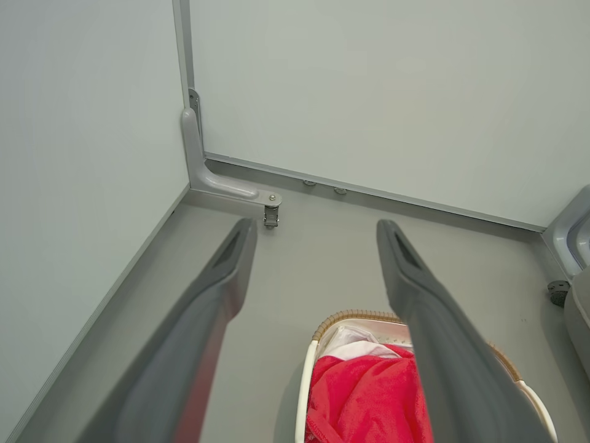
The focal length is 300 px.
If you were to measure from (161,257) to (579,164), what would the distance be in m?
0.937

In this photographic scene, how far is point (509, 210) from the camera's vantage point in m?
0.739

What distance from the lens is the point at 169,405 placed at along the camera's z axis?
0.056 metres

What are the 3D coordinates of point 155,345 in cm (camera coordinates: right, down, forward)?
(-2.9, 2.6, 6.4)

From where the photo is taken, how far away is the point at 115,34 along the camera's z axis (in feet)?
1.152

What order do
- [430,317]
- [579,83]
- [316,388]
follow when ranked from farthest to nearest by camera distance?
[579,83] → [316,388] → [430,317]

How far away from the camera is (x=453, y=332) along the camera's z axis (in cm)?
6.7

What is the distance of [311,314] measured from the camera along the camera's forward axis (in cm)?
58.4

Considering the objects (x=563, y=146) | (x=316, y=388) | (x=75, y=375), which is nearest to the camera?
(x=316, y=388)

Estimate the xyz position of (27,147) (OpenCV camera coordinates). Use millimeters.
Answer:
(-252, -70, 282)

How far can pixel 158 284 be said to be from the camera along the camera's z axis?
0.589 metres

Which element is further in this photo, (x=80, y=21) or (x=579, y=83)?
(x=579, y=83)

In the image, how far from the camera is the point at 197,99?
668mm

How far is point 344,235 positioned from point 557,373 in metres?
0.509

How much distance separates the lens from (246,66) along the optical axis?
0.607m

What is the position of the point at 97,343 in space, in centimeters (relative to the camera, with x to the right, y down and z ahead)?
(-32.3, 19.9, 50.2)

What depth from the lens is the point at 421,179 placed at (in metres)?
0.720

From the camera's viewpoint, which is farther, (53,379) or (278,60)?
(278,60)

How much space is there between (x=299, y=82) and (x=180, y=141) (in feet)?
0.873

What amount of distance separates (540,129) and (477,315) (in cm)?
41.5

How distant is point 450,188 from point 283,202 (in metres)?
0.422

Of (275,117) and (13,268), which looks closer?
(13,268)

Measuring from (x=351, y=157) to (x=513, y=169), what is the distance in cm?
37.4
